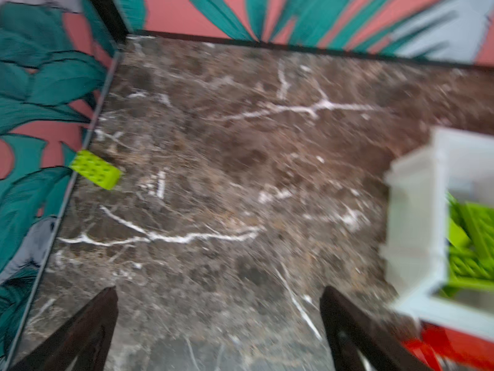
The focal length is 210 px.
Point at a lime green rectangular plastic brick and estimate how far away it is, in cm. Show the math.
Position in the image: (87, 164)
Endpoints: (75, 157), (116, 182)
Span in pixels = √((116 − 75)² + (182 − 157)²) = 48 px
Physical span ≈ 7.0 cm
Depth = focal length × physical span / span in pixels = 210 × 7.0 / 48 = 30.6 cm
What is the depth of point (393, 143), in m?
0.296
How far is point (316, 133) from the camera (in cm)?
31.0
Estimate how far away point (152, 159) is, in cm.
32.1
